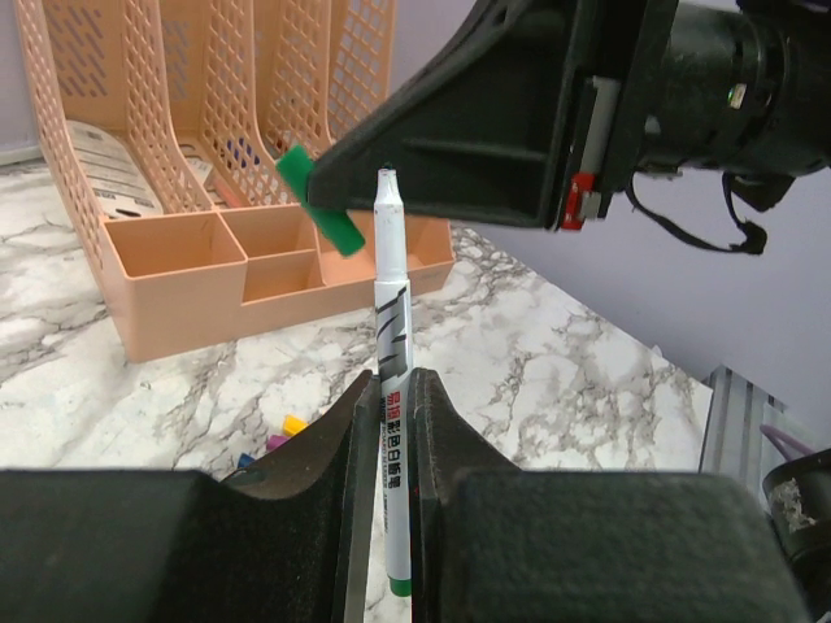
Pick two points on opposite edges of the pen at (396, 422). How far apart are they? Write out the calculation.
Physical size ≈ 12.8 cm
Endpoints: (388, 169), (402, 595)
Size in the image = √((402 − 388)² + (595 − 169)²) = 426 px
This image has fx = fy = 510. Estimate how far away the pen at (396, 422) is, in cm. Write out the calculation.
Distance from the camera = focal length × physical size / size in the image = 510 × 12.8 / 426 = 15.3 cm
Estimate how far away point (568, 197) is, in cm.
16.9
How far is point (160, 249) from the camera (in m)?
0.398
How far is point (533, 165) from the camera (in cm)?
17.1
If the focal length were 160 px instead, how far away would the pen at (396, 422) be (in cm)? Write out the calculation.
Distance from the camera = focal length × physical size / size in the image = 160 × 12.8 / 426 = 4.8 cm
